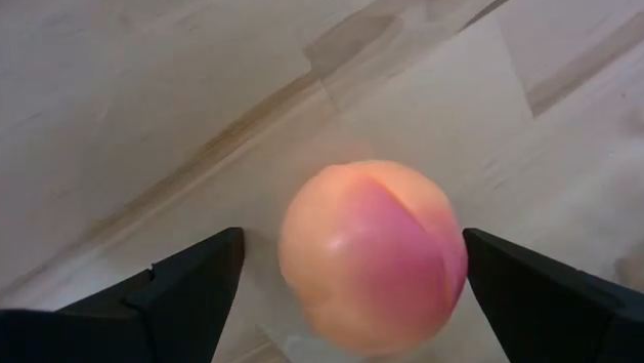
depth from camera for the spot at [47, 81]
Around 10.3 cm.

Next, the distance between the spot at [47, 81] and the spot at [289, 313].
Around 11.8 cm.

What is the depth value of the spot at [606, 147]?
Around 14.3 cm.

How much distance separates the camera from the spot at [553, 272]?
Around 7.2 cm.

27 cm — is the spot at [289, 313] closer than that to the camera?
Yep.

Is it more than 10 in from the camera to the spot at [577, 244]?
Nope.

